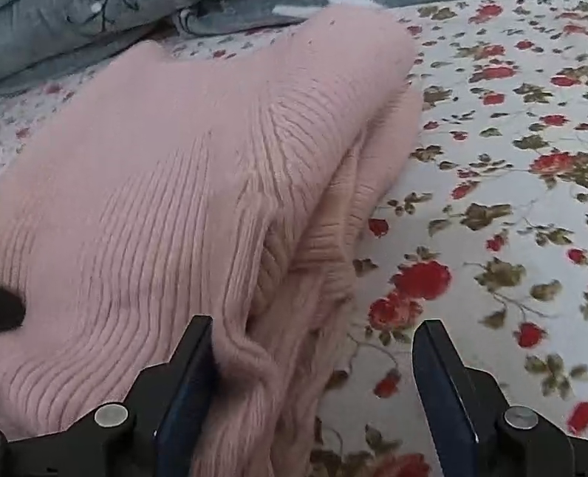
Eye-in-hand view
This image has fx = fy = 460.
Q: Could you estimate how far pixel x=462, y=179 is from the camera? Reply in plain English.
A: It's roughly 19 centimetres from the lens.
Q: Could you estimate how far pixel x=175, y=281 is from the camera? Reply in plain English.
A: It's roughly 13 centimetres from the lens.
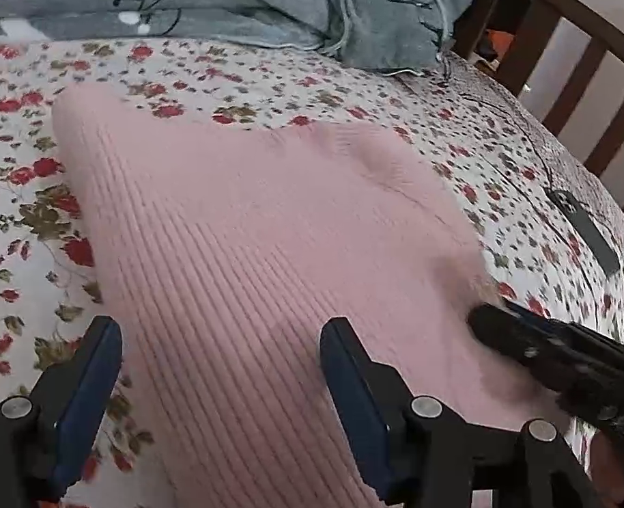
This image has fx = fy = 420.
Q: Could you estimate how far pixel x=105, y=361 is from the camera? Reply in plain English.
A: It's roughly 9 centimetres from the lens.
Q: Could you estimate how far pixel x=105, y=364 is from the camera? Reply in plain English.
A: It's roughly 9 centimetres from the lens.
